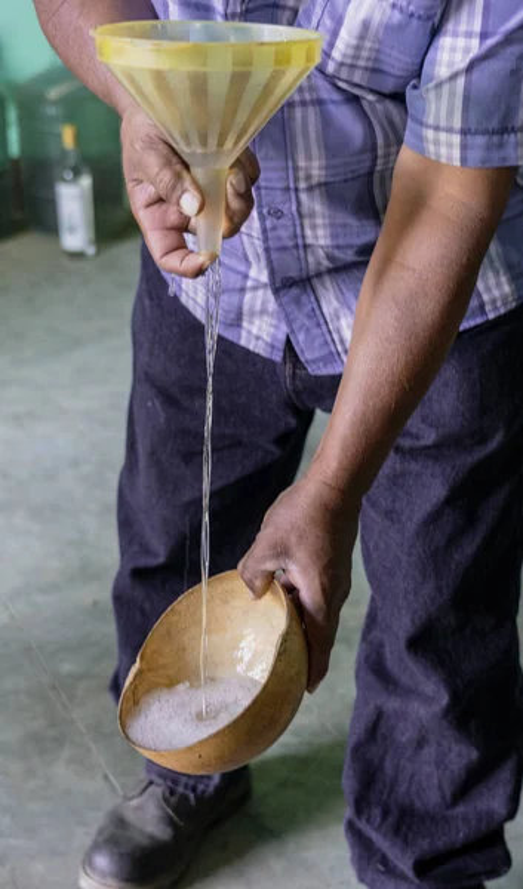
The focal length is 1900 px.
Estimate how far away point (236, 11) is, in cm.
162.1
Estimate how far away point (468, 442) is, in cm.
178.1
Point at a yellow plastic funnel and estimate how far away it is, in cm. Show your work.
Location: (209, 92)
Opposite edges: (180, 24), (218, 252)
Size in pixels = √((218 - 180)² + (252 - 24)²) = 231 px
Physical size ≈ 17.6 cm
Distance from the camera = focal length · physical size / size in pixels = 1900 · 17.6 / 231 = 144.8 cm
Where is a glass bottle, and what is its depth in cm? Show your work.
Location: (74, 199)
Opposite edges: (68, 123), (79, 255)
Size in pixels = √((79 - 68)² + (255 - 123)²) = 132 px
Physical size ≈ 27.6 cm
Distance from the camera = focal length · physical size / size in pixels = 1900 · 27.6 / 132 = 397.3 cm
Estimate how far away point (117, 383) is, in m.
3.315
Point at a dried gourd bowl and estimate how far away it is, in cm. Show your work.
Location: (228, 657)
Opposite edges: (177, 771), (274, 581)
Size in pixels = √((274 - 177)² + (771 - 581)²) = 213 px
Physical size ≈ 19.5 cm
Distance from the camera = focal length · physical size / size in pixels = 1900 · 19.5 / 213 = 173.9 cm
